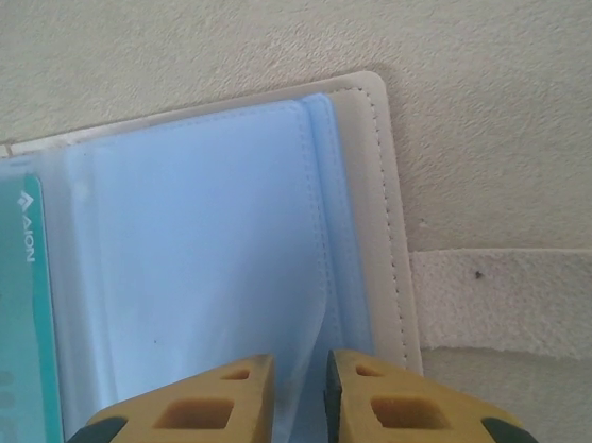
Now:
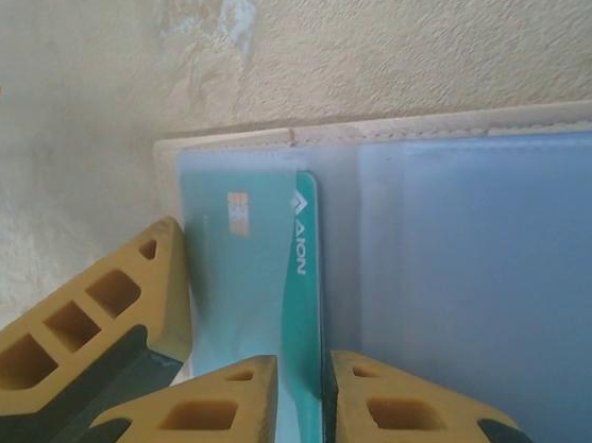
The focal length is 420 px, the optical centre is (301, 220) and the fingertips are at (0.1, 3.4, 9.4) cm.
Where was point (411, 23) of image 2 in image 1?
[110, 43]
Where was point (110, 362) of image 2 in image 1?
out of view
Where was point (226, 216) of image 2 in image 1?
out of view
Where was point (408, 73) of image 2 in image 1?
[110, 77]
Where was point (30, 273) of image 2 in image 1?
out of view
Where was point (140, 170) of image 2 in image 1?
out of view
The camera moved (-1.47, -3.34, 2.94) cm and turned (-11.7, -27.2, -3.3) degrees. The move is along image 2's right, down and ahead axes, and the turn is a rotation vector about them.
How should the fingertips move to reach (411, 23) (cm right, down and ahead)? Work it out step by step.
In image 1: (110, 43)
Lens distortion: small
With the camera's turn undone = (110, 43) rotated by (11.7, 27.2, 3.3) degrees = (326, -53)
Shift in x = 326 - 411 = -85 px
Pixels from centre = 326 - 301 = 25 px
Depth = (focal length * move right - pixels from centre * move ahead) / shift = (420 * (-1.47) - 25 * 2.94) / (-85) = (-617.4 - 73.5) / (-85) = -690.9 / (-85) = 8.1 cm
Right of the camera = (x - centre x) * depth / focal length = (411 - 301) * 8.1 / 420 = 2.1 cm
Down from the camera = (y - centre y) * depth / focal length = (23 - 220) * 8.1 / 420 = -3.8 cm
From the fingertips = (right, down, depth) - fingertips = (2.1, -3.8, 8.1) - (0.1, 3.4, 9.4) = (2.0, -7.2, -1.3) cm
Between the fingers? no
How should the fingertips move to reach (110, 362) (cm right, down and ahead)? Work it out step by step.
In image 1: out of view, so can't triangulate
Depth by eye: about 9.1 cm
Right of the camera = (x - centre x) * depth / focal length = (110 - 301) * 9.1 / 420 = -4.1 cm
Down from the camera = (y - centre y) * depth / focal length = (362 - 220) * 9.1 / 420 = 3.1 cm
From the fingertips = (right, down, depth) - fingertips = (-4.1, 3.1, 9.1) - (0.1, 3.4, 9.4) = (-4.2, -0.3, -0.3) cm
Between the fingers? maybe
